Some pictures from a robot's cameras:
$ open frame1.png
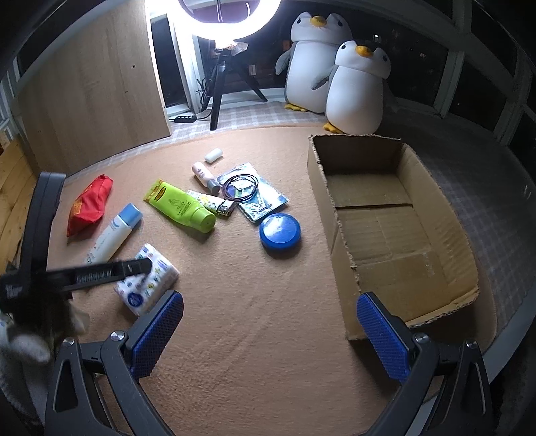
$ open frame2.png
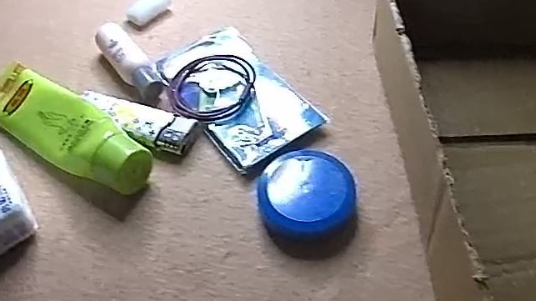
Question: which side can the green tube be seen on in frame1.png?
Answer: left

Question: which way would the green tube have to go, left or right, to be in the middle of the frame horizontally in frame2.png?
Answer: right

